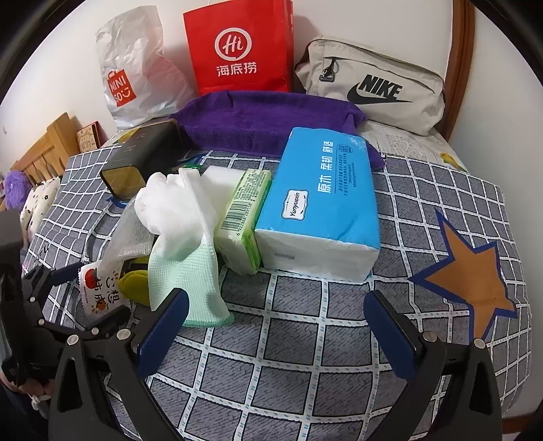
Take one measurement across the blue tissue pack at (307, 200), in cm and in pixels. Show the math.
Actual span ≈ 8.2 cm
Opposite edges: (268, 193), (377, 213)
Apparent span = √((377 - 268)² + (213 - 193)²) = 111 px
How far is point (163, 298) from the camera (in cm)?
13.0
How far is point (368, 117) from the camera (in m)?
0.36
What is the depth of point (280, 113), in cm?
36.7
